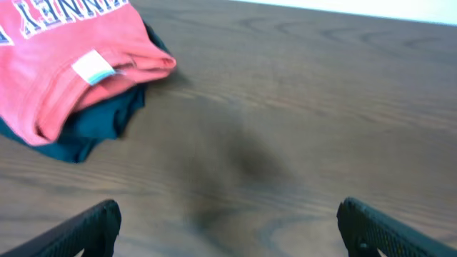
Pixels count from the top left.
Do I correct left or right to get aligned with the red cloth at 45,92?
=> left
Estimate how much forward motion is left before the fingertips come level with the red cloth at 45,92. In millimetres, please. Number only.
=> 189
